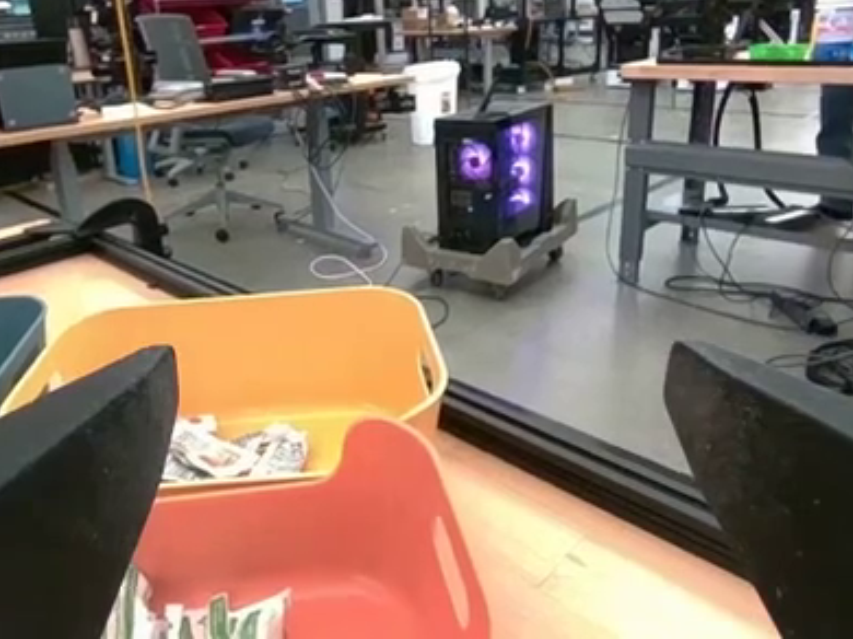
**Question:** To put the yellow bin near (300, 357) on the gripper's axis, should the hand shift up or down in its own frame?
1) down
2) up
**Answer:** 1)

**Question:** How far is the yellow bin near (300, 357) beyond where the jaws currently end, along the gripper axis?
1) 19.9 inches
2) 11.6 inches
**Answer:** 2)

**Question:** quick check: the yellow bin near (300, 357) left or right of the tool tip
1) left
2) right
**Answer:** 1)

